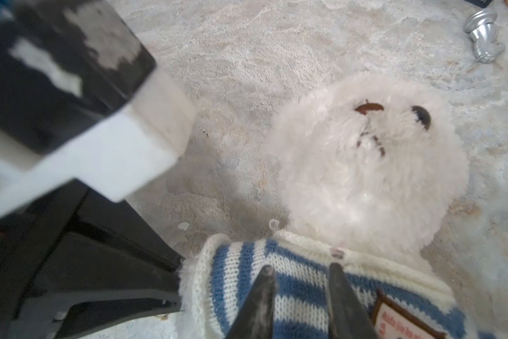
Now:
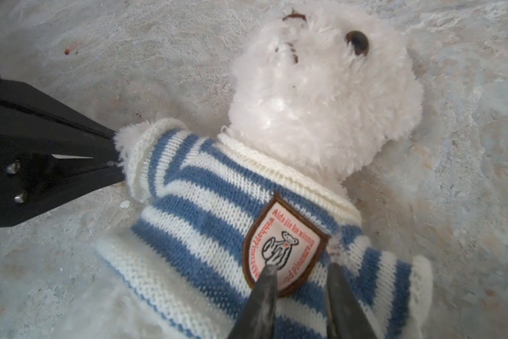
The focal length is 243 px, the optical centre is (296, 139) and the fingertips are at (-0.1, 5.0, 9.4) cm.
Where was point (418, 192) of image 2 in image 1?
[498, 282]
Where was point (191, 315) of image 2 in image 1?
out of view
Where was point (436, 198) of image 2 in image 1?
out of view
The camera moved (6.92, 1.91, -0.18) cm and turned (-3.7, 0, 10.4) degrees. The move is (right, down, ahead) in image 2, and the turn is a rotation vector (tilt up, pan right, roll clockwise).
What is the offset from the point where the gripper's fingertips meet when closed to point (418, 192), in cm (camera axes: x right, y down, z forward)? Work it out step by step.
Match in image 1: (498, 282)
Lens distortion: small
Without the rotation = (498, 282) rotated by (3.7, 0, -10.4) degrees = (512, 225)
Disparity in x = 512 - 418 = 94 px
Pixels from centre = 512 - 296 = 216 px
Depth = (focal length × move right - pixels from centre × move ahead) / disparity = (243 × 6.92 - 216 × (-0.18)) / 94 = (1681.56 - (-38.88)) / 94 = 1720.44 / 94 = 18.3 cm
Right of the camera ≈ 9.2 cm
Down from the camera ≈ 3.8 cm
Offset = (right, down, depth) - fingertips = (9.2, 3.8, 18.3) - (-0.1, 5.0, 9.4) = (9.3, -1.2, 8.9) cm
Would the fingertips close on that exact spot? no
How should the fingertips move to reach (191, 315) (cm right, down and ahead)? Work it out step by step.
Match in image 1: out of view, so can't triangulate
Depth by eye ≈ 9.5 cm
Right of the camera ≈ -4.1 cm
Down from the camera ≈ 6.4 cm
Offset = (right, down, depth) - fingertips = (-4.1, 6.4, 9.5) - (-0.1, 5.0, 9.4) = (-4.0, 1.4, 0.1) cm
Would the fingertips close on that exact spot? maybe
